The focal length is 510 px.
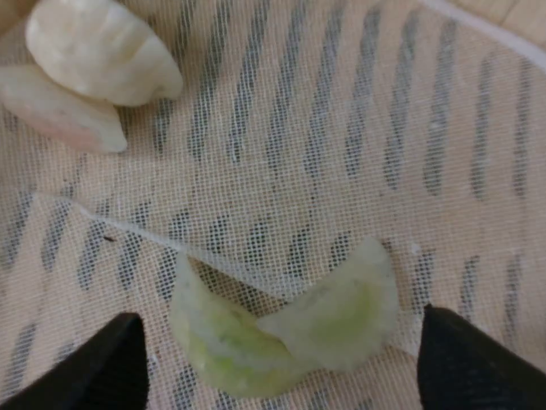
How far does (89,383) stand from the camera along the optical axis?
0.09 meters

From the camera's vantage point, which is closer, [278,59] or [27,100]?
[27,100]

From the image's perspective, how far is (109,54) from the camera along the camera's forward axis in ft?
0.50

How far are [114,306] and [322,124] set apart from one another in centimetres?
9.0

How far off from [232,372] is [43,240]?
7.6 centimetres

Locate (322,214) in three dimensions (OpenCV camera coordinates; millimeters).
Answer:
(16, 3, 165)

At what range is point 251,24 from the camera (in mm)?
182

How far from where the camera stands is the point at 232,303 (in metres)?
0.16

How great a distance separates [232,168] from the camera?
0.556ft

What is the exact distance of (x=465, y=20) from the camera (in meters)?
0.18

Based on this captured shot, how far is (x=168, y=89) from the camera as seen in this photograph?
173mm

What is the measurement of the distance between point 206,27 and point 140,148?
0.05 metres

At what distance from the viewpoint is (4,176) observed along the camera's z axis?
0.17m

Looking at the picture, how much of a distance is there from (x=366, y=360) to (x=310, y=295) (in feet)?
0.08

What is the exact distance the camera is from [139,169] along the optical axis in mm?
172

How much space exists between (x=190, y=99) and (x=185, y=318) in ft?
0.24

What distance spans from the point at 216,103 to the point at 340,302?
78 millimetres

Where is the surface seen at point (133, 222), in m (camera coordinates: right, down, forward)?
(-0.045, 0.006, 0.167)

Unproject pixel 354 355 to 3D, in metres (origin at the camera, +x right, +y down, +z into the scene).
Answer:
(0.023, 0.043, 0.149)
